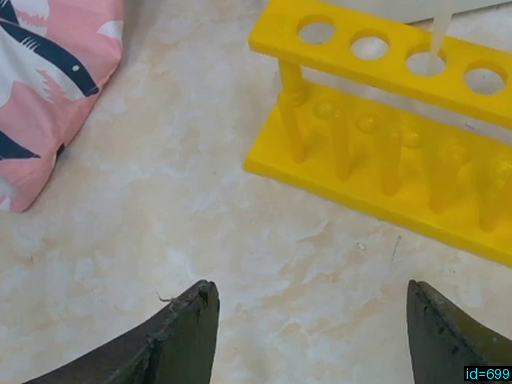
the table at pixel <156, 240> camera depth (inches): 13.9
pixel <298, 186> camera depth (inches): 13.7
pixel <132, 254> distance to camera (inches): 13.9
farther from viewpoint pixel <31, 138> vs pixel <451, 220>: pixel <31, 138>
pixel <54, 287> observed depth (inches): 13.9
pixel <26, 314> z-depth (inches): 13.7
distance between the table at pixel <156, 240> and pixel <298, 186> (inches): 4.1
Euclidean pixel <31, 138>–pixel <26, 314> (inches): 4.8
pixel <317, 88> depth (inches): 14.4
